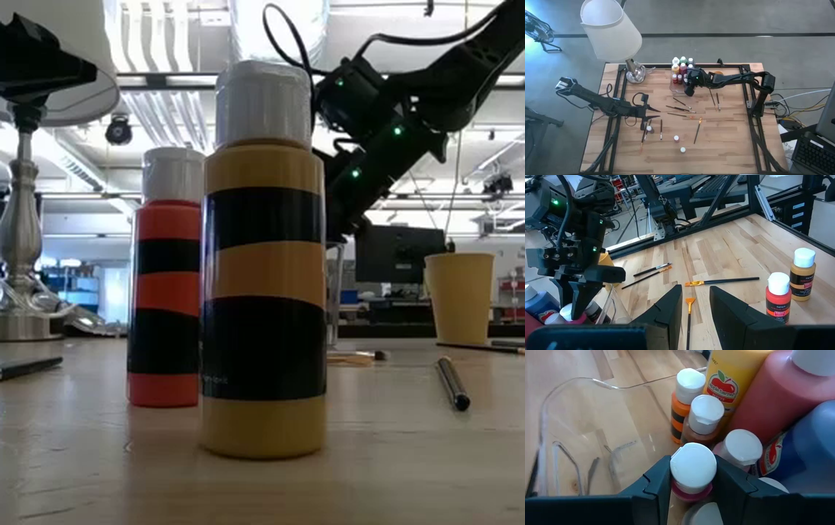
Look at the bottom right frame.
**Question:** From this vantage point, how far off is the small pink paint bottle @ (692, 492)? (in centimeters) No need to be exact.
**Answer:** About 9 cm from the camera.

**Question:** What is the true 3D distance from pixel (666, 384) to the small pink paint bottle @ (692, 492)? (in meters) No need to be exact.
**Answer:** About 0.23 m, straight-line.

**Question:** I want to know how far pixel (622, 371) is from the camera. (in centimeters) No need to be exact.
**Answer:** About 29 cm from the camera.

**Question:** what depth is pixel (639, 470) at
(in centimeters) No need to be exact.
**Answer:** 20 cm, roughly.

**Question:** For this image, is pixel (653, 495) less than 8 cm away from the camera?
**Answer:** yes

